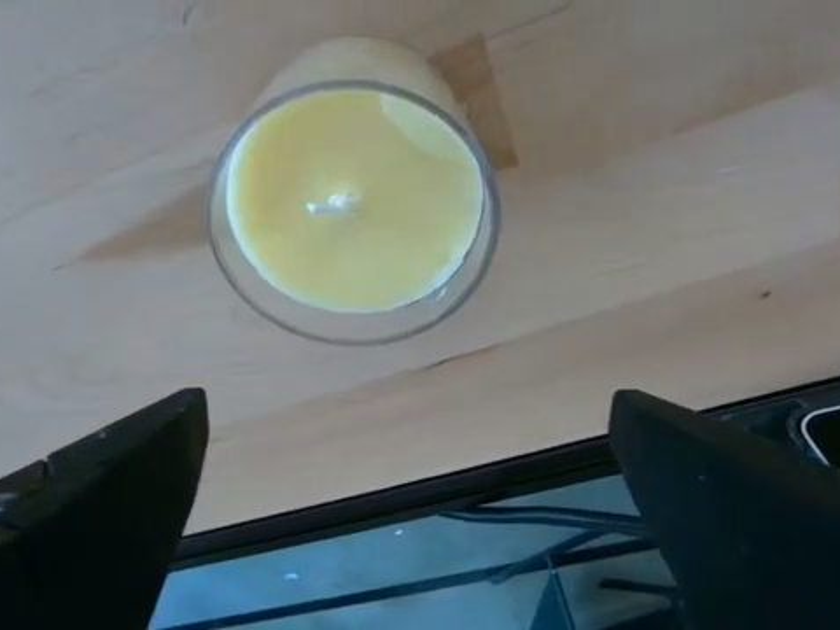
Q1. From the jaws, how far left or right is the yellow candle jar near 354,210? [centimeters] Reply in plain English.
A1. The left/right gap between the gripper fingers and the yellow candle jar near 354,210 measures 1.0 centimeters to the left.

